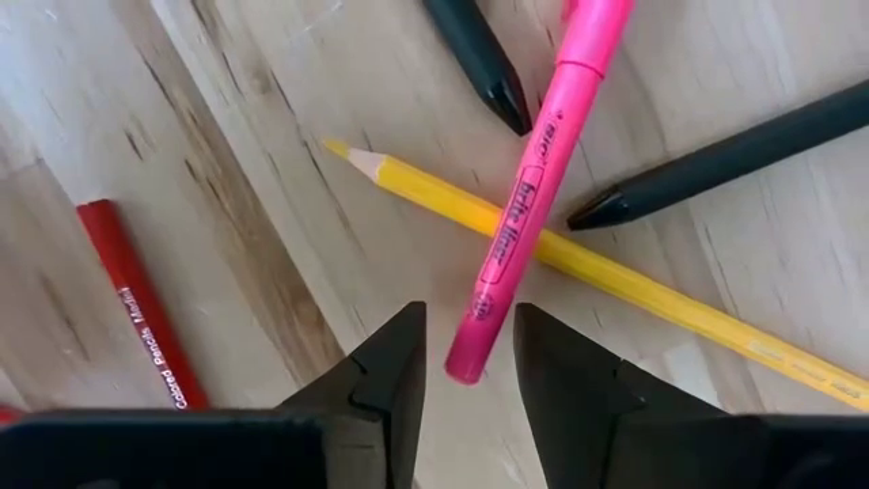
Input: How far forward, along the gripper's axis, is the yellow pencil near (409, 182) from the tips of the jaws? A rough figure will do. Reply in plain English.
Output: The approach depth from the fingertips to the yellow pencil near (409, 182) is about 1cm.
Input: State whether the red pencil near (98, 212) appears left or right of the gripper. Reply in plain English.
Output: Relative to my fingers, the red pencil near (98, 212) is on my left.
Input: how to center the jaws on the pink pen? left or right, up or down, how much
A rough figure will do. Reply in plain English.
Output: Before approaching the pink pen, the arm must first move 2cm right and 5cm up.
Input: What is the two-direction offset between the gripper axis and the dark pencil near (834, 116)? A rough figure will do. Reply in plain English.
Output: In the plane perpendicular to the gripper's axis, the tool must move to align with the dark pencil near (834, 116) by 8cm right and 5cm up.
Input: Is the yellow pencil near (409, 182) on the left or right of the gripper as seen in the photo? Reply in plain English.
Output: For alignment with the yellow pencil near (409, 182), the direction of travel is left.
